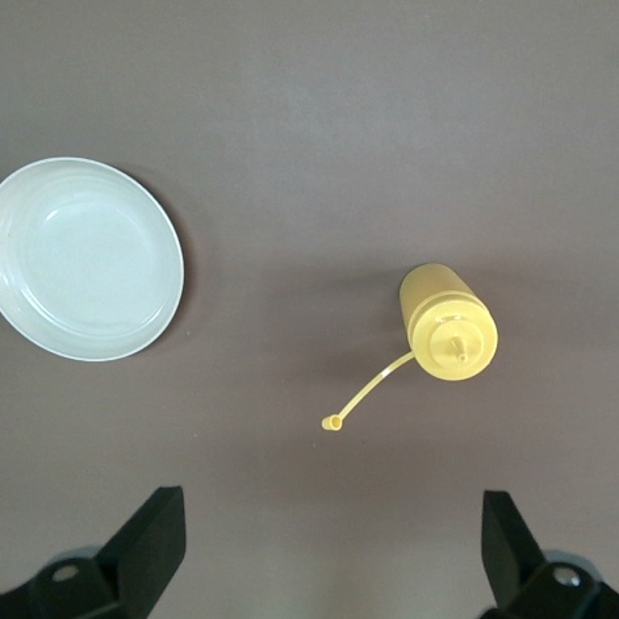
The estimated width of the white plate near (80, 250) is 7.9 in.
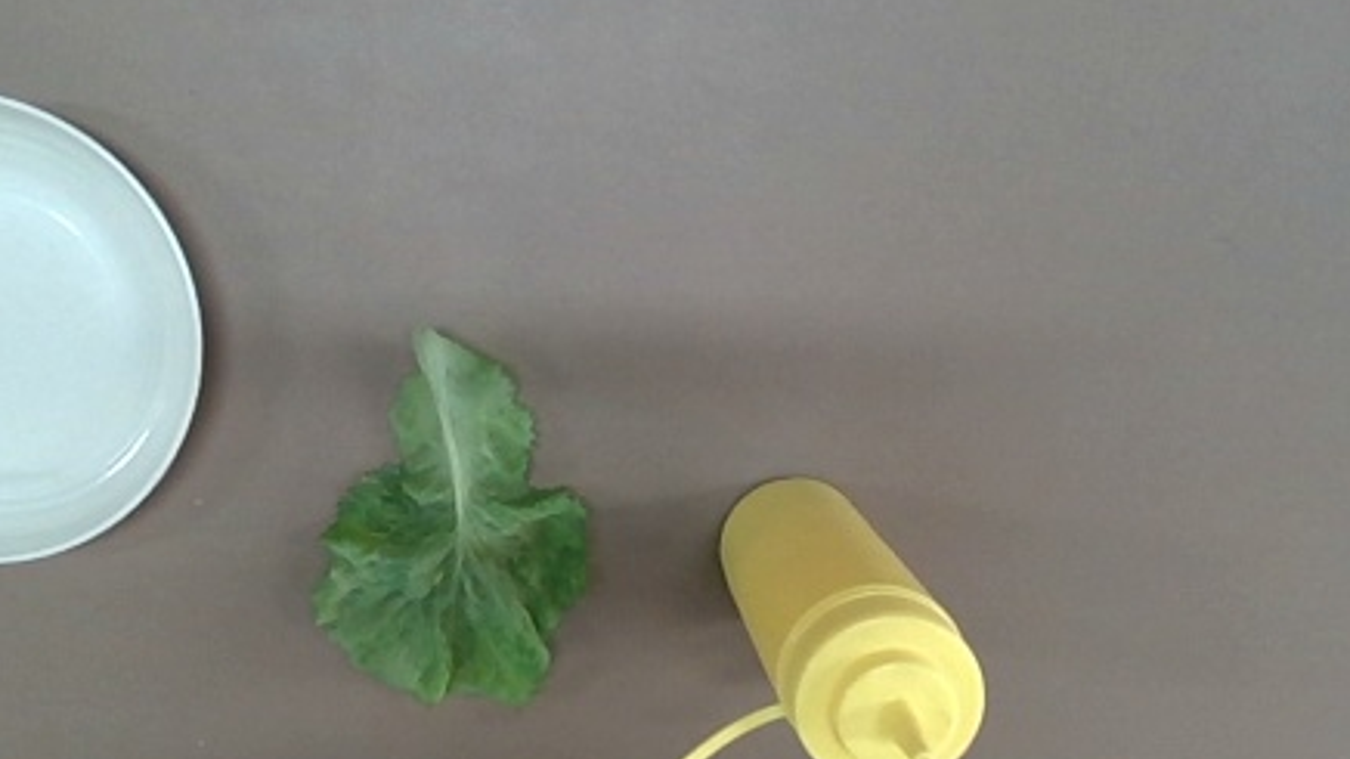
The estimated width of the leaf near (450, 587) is 4.4 in.
